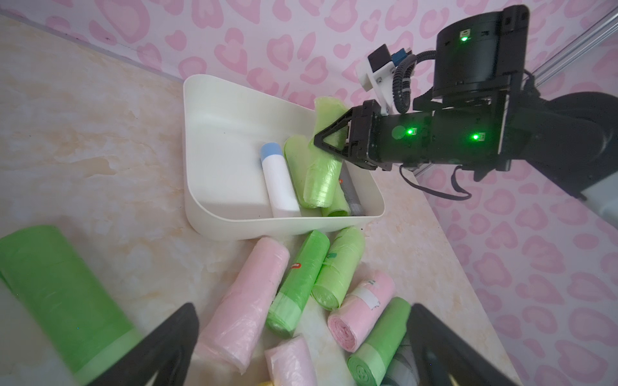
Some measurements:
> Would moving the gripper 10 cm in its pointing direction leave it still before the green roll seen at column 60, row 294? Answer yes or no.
no
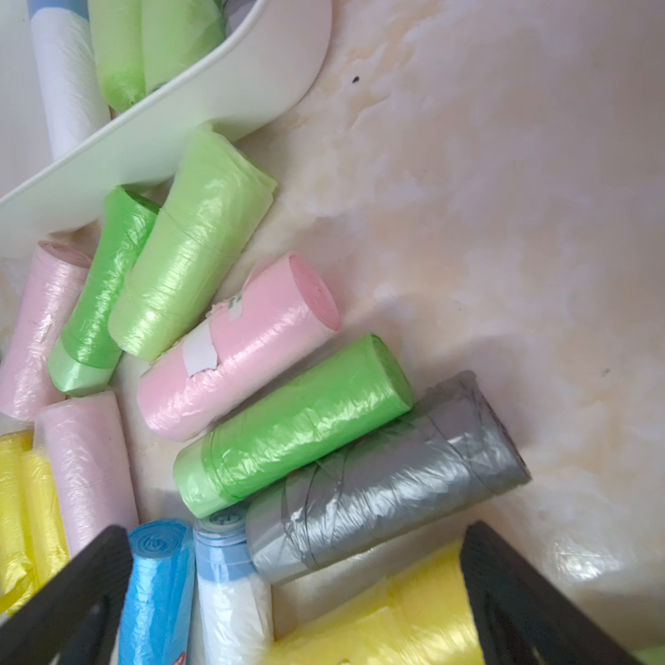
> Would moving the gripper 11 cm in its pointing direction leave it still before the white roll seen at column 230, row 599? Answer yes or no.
no
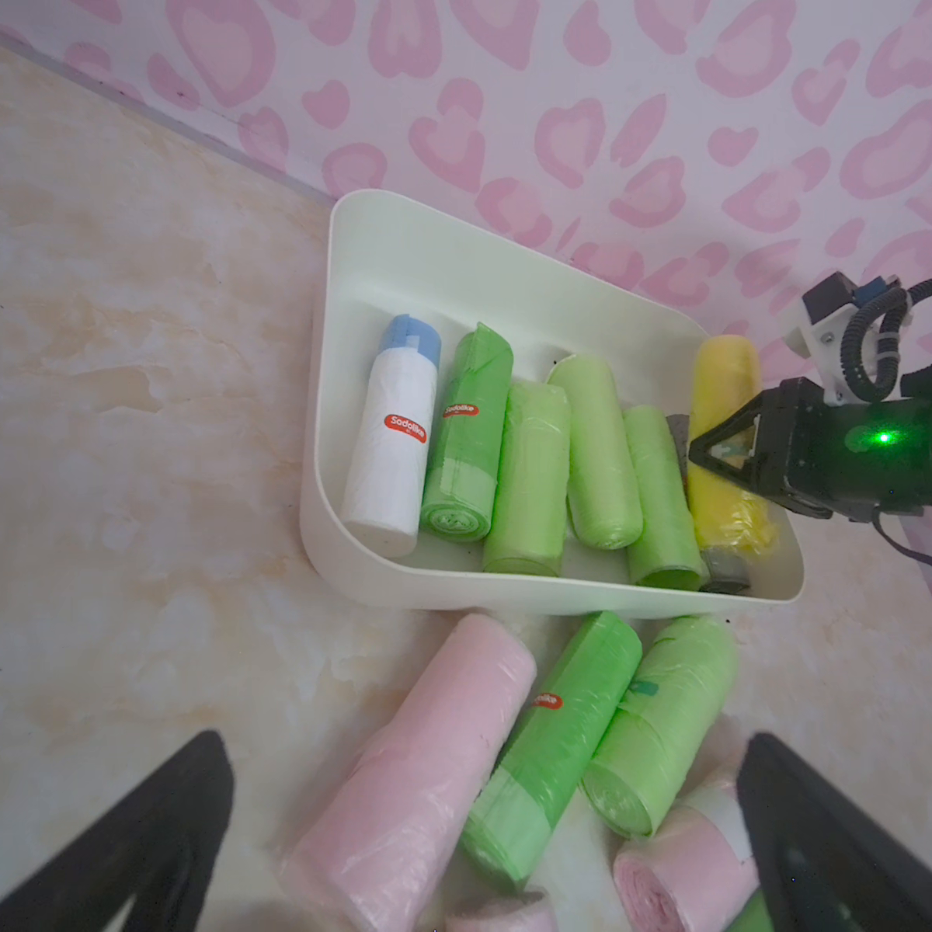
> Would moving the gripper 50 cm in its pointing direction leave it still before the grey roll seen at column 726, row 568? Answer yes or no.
no
